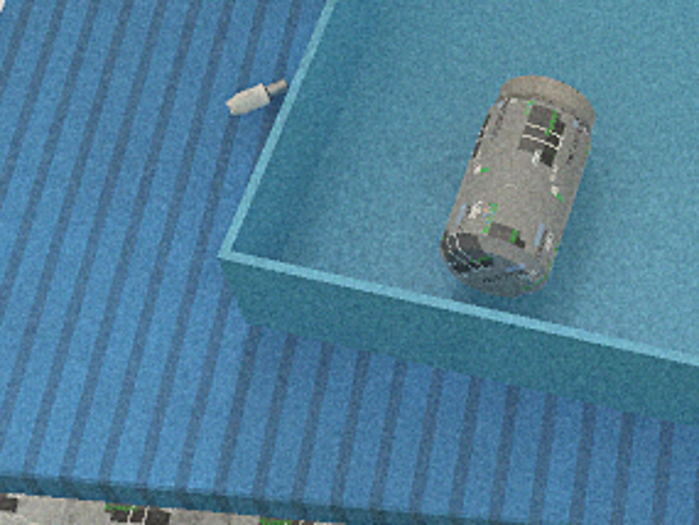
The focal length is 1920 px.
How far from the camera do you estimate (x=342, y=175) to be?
1.116 meters

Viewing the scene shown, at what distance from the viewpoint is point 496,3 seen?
1.159 metres

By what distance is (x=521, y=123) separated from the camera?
1040 mm

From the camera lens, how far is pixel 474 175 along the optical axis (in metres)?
1.037

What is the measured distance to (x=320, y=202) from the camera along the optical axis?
110.9cm

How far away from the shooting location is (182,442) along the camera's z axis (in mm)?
1052

